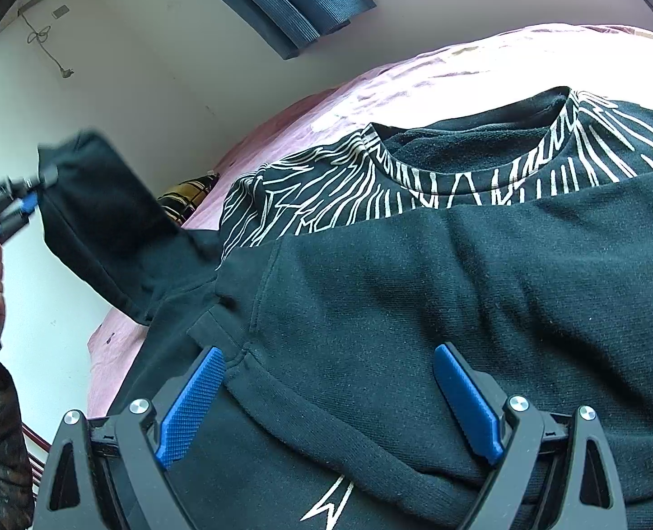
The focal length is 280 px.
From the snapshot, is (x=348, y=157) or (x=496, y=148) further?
(x=348, y=157)

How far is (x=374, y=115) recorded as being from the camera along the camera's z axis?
331 millimetres

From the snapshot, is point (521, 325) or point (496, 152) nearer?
point (521, 325)

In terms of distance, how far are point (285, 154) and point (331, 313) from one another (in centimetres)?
40.6

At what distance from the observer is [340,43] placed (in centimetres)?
59.0

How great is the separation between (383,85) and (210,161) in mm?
964

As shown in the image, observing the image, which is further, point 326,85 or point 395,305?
point 326,85

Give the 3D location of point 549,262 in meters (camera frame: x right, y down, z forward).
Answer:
(0.089, -0.002, 0.085)

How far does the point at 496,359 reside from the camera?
88 mm

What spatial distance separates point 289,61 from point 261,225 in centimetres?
74.7

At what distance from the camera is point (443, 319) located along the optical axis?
0.106m

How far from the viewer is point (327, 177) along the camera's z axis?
0.260m

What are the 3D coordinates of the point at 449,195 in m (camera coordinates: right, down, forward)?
(0.078, -0.045, 0.163)

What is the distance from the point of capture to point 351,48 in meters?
0.592

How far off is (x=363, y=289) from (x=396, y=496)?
94 millimetres

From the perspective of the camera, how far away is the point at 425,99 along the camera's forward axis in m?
0.278

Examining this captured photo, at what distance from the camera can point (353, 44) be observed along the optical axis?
57.9 centimetres

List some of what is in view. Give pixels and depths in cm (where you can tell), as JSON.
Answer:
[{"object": "raised sleeve", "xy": [101, 213]}, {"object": "dark green sweatshirt", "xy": [417, 285], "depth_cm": 11.7}]
